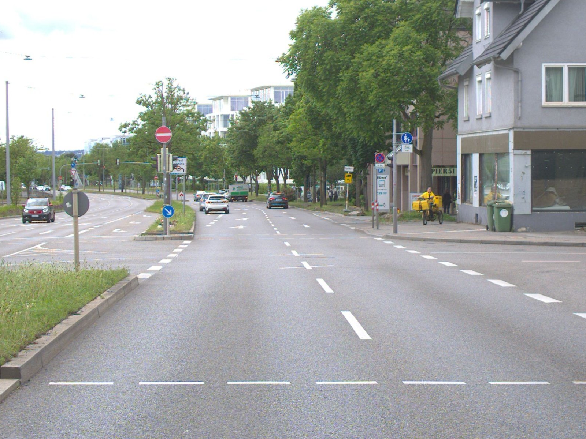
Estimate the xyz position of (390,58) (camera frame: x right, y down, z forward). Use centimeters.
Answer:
(460, -752, 5904)

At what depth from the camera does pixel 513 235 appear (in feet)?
134

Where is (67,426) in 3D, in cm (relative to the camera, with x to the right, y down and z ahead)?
(-147, 134, 816)

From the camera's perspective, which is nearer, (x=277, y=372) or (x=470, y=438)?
(x=470, y=438)

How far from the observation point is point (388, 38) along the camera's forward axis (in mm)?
60548

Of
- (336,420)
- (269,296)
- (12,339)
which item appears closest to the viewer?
(336,420)

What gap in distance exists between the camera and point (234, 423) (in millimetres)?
8482

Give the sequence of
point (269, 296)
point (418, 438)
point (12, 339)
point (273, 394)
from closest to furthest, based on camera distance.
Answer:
point (418, 438), point (273, 394), point (12, 339), point (269, 296)

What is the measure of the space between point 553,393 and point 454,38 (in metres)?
51.4

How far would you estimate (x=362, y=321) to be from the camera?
1510cm

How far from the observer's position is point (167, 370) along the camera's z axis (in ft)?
35.5

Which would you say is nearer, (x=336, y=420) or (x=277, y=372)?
(x=336, y=420)

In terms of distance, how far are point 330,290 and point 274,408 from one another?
10.6 m

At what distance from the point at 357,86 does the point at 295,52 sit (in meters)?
4.68

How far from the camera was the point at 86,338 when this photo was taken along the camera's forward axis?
13.0 metres

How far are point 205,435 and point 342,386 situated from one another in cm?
227

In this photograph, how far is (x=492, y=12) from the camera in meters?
49.4

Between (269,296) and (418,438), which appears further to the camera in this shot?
(269,296)

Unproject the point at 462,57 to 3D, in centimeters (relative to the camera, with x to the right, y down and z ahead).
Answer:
(806, -763, 5977)

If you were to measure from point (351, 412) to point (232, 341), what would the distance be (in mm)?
4172

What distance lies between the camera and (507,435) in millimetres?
8113

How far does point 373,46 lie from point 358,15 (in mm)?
1684

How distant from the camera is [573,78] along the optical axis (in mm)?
43822
